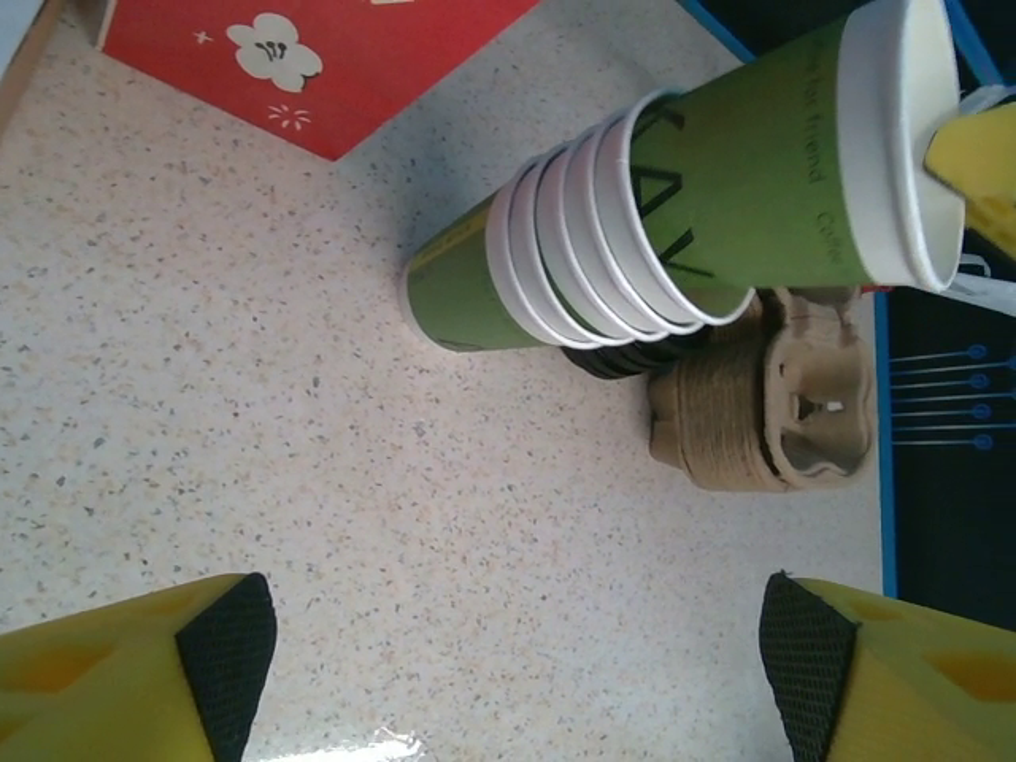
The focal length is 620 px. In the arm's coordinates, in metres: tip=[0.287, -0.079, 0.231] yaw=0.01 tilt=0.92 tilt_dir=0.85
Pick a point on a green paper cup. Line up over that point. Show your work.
Green paper cup: pixel (773, 175)
Going straight down, the gripper lands at: (173, 522)
Gap right in the image ~ 0.101 m
Gap up in the image ~ 0.106 m
Image right, in the arm's axes = (cos(yaw), sin(yaw)) = (cos(0.01), sin(0.01)) = (1.000, 0.010)
Image up, in the arm's axes = (-sin(yaw), cos(yaw)) = (-0.010, 1.000)
Move = gap right * image right + gap up * image up = 0.101 * (1.000, 0.010) + 0.106 * (-0.010, 1.000) = (0.100, 0.107) m
New position = tip + move = (0.287, -0.079) + (0.100, 0.107) = (0.387, 0.028) m
Distance to move = sqrt(0.100**2 + 0.107**2) = 0.146 m
Lined up before the move (within 0.02 m)? 0.146 >= 0.02, so no
